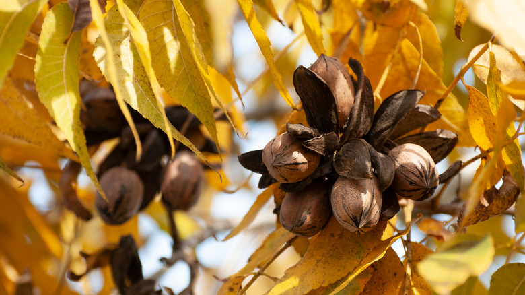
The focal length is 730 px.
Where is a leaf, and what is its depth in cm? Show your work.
Position in the image: (493, 202)
Opposite edges: (462, 225), (517, 183)
Size in the image = sqrt((517 - 462)^2 + (225 - 183)^2) = 69 px
Physical size: about 3.8 cm
Depth = focal length * physical size / size in the image = 730 * 3.8 / 69 = 40.2 cm
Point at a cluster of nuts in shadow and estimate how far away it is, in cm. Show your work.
Position in the image: (350, 151)
Opposite edges: (261, 178), (451, 131)
Size in the image = sqrt((451 - 261)^2 + (178 - 131)^2) = 196 px
Physical size: about 11.0 cm
Depth = focal length * physical size / size in the image = 730 * 11.0 / 196 = 41.0 cm
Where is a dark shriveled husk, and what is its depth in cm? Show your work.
Position in the image: (359, 105)
Opposite edges: (357, 137), (358, 60)
Size in the image = sqrt((358 - 357)^2 + (137 - 60)^2) = 77 px
Physical size: about 4.4 cm
Depth = focal length * physical size / size in the image = 730 * 4.4 / 77 = 41.7 cm
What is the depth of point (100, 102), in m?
0.56
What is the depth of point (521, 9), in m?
0.33
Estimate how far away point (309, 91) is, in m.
0.41
